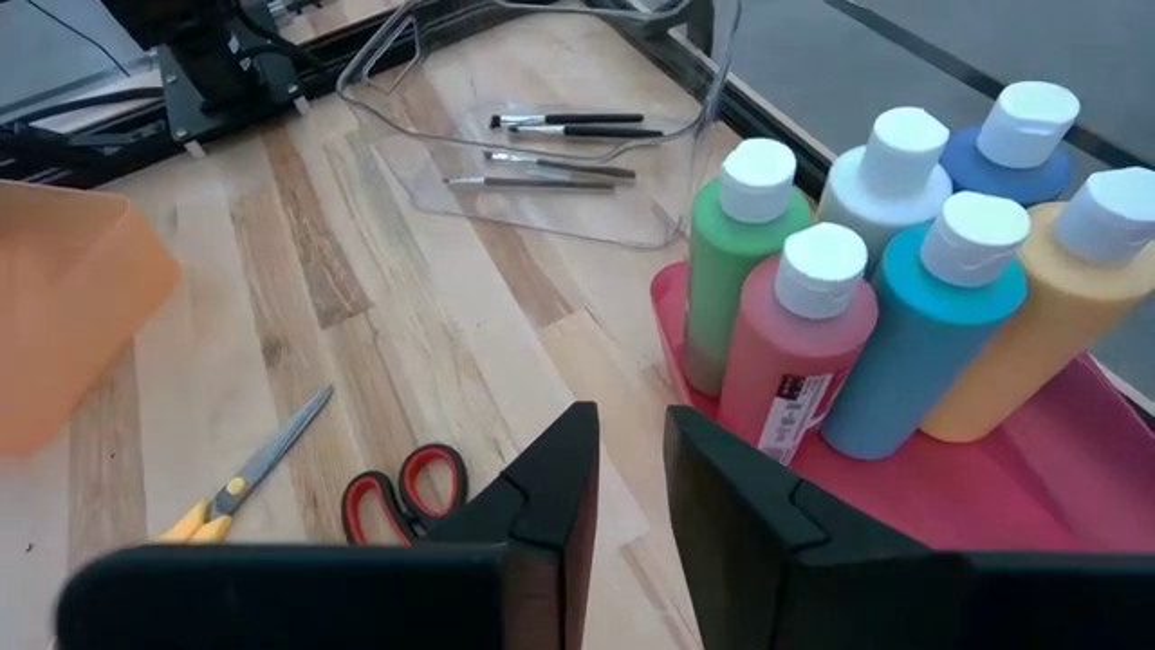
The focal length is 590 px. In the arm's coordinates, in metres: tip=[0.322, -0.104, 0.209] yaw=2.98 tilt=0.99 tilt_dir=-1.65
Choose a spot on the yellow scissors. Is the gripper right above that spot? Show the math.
Yellow scissors: at (203, 526)
Spot straight below the gripper: (654, 631)
Error right in the image: about -0.257 m
Error up in the image: about 0.055 m
Image right, in the arm's axes = (cos(yaw), sin(yaw)) = (cos(2.98), sin(2.98)) = (-0.987, 0.161)
Image up, in the arm's axes = (-sin(yaw), cos(yaw)) = (-0.161, -0.987)
Move = error right * image right + error up * image up = -0.257 * (-0.987, 0.161) + 0.055 * (-0.161, -0.987) = (0.245, -0.096) m
Target = tip + move = (0.322, -0.104) + (0.245, -0.096) = (0.567, -0.200) m
Distance to move = sqrt(0.245^2 + (-0.096)^2) = 0.263 m
Lined up (within 0.02 m)? 0.263 >= 0.02, so no
